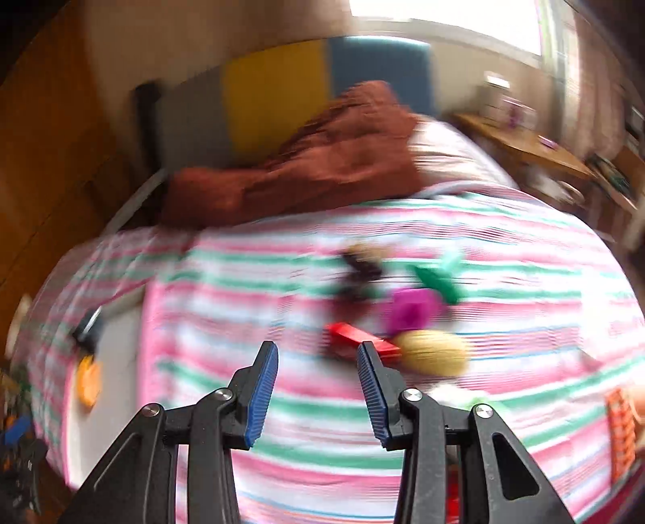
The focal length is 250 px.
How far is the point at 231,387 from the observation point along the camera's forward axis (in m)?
0.08

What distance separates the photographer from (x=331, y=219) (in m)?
0.38

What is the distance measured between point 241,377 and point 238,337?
18.5 centimetres

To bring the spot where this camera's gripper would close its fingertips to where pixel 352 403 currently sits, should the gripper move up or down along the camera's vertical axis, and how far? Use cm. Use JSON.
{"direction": "down", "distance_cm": 7.5}

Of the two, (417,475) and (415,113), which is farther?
(415,113)

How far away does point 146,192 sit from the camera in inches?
31.27

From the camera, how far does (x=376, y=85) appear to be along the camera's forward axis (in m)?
0.44

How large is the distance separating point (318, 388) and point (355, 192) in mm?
297

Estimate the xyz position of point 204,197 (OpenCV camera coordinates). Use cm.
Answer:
(-18.8, -14.0, 36.9)

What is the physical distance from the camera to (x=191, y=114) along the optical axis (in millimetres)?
728

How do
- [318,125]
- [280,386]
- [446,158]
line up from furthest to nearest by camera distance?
1. [318,125]
2. [446,158]
3. [280,386]

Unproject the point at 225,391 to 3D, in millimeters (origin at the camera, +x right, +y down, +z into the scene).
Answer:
(-33, 40, 79)

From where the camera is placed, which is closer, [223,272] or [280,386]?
[280,386]

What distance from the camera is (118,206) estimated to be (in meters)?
1.02

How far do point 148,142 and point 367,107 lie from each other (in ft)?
3.45

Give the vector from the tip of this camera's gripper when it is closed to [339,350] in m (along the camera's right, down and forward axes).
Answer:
(0.021, 0.030, 0.104)

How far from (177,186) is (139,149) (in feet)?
3.97

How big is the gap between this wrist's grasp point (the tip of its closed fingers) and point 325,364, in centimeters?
11.4

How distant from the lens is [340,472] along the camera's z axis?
0.535ft

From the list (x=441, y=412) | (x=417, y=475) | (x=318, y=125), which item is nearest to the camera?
(x=417, y=475)

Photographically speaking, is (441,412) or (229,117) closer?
(441,412)

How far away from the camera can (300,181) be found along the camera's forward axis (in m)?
0.36

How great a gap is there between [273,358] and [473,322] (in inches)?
9.12

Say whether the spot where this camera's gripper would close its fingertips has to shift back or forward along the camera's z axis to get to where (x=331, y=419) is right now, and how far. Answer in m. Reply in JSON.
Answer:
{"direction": "forward", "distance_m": 0.068}

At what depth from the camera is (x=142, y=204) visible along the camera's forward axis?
792mm

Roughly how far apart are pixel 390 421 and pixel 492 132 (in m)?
1.00

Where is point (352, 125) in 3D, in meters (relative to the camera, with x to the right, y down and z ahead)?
(0.069, -0.303, 0.411)
